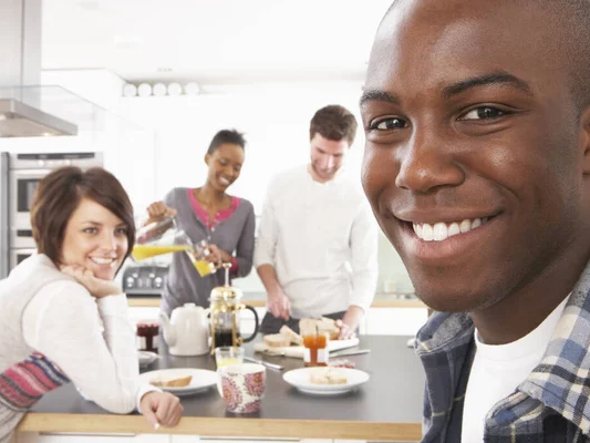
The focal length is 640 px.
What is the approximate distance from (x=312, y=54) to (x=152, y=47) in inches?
41.9

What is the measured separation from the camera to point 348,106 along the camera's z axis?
4682mm

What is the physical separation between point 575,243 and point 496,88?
0.18 meters

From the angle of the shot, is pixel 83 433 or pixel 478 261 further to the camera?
pixel 83 433

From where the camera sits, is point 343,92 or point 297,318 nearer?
point 297,318

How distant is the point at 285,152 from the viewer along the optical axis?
4828mm

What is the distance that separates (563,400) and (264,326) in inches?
72.1

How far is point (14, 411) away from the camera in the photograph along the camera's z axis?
1378 millimetres

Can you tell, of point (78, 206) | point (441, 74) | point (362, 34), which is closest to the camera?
point (441, 74)

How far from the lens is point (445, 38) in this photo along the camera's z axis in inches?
20.6

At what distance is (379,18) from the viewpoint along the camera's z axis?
362cm

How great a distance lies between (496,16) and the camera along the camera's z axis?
1.67 feet

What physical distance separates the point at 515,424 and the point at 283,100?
4.30 meters

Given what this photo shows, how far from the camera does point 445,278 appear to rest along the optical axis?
533 millimetres

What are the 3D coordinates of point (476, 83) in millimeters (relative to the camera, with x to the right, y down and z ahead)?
(143, -108, 504)

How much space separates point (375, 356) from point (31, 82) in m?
1.72

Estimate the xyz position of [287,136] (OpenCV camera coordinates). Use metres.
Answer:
(-0.06, -0.64, 4.81)

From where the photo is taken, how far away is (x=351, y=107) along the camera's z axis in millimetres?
4666

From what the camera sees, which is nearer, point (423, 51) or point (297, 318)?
point (423, 51)

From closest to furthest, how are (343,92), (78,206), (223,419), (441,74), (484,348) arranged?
(441,74) < (484,348) < (223,419) < (78,206) < (343,92)

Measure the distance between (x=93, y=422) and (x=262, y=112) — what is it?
3653 mm

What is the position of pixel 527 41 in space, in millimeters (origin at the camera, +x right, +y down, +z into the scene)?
(183, -141, 503)

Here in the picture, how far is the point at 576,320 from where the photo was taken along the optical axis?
0.56 m
